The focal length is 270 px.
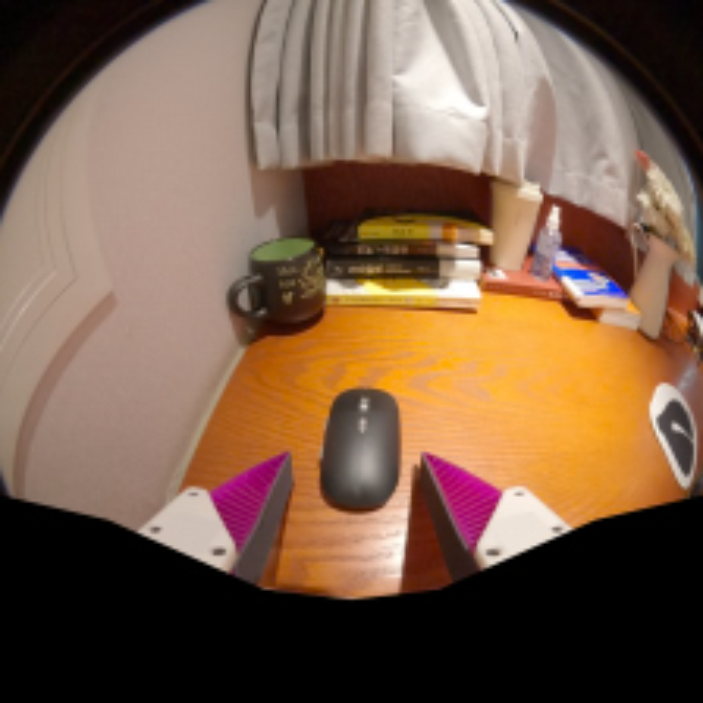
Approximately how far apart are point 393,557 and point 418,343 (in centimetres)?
22.7

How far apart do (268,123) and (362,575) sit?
475 mm

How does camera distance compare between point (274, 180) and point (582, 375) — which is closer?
point (582, 375)

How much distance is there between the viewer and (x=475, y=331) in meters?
0.322

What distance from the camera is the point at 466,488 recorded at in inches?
4.40

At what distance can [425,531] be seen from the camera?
159 millimetres

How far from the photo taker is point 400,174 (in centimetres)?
42.9

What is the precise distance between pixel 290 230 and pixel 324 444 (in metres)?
0.374

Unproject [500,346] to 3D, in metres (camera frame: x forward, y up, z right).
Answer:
(0.297, 0.005, 0.178)

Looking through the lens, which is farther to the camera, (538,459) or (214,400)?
(214,400)

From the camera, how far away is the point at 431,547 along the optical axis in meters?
0.148

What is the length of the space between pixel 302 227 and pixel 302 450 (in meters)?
0.429

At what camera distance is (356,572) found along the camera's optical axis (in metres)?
0.139

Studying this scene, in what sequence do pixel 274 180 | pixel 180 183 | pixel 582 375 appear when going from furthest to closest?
pixel 274 180, pixel 582 375, pixel 180 183

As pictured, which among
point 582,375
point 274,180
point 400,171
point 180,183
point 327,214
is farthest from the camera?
point 327,214

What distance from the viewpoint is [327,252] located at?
38.2 cm

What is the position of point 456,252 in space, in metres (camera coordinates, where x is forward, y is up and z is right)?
(0.349, 0.138, 0.147)

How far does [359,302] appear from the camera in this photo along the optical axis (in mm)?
367

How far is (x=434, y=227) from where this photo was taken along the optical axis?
0.359 m

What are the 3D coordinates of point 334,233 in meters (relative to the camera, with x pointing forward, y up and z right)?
(0.408, 0.185, -0.028)

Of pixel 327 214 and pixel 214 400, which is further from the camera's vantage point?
pixel 327 214

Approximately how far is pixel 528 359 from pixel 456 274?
0.154 metres

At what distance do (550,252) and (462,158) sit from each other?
0.794 feet
